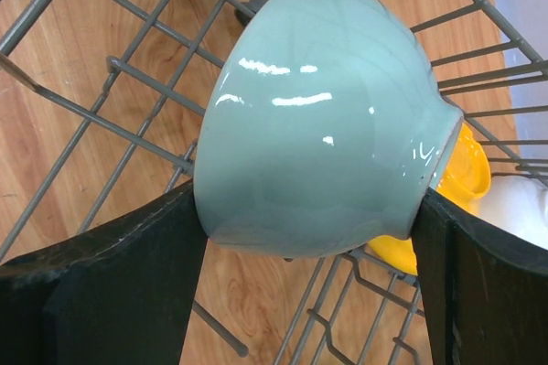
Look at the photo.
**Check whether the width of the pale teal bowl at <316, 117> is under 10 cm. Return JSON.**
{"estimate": true}

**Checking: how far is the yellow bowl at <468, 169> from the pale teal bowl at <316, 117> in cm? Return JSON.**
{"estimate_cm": 16.5}

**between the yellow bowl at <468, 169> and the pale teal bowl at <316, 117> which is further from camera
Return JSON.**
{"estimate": "yellow bowl"}

